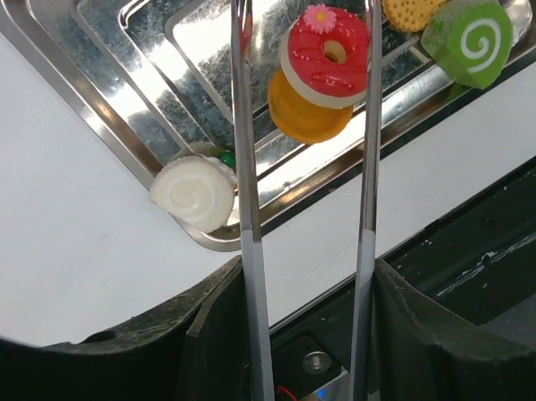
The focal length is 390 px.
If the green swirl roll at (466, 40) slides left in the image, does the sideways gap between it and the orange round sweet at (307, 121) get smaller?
Yes
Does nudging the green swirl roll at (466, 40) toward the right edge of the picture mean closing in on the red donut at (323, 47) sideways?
No
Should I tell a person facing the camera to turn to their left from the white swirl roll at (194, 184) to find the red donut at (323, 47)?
Yes
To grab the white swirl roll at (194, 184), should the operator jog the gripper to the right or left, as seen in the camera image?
Left
